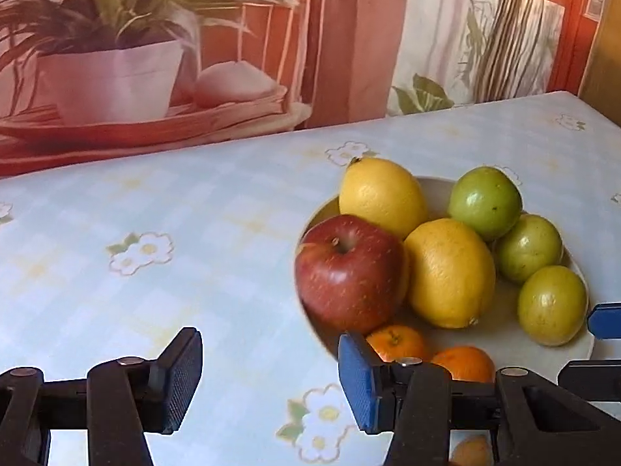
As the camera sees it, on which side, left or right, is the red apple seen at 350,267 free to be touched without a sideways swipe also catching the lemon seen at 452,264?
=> Left
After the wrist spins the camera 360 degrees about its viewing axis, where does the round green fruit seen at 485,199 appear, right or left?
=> Right
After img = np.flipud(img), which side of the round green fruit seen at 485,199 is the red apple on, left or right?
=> Left
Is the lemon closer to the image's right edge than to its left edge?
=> Yes
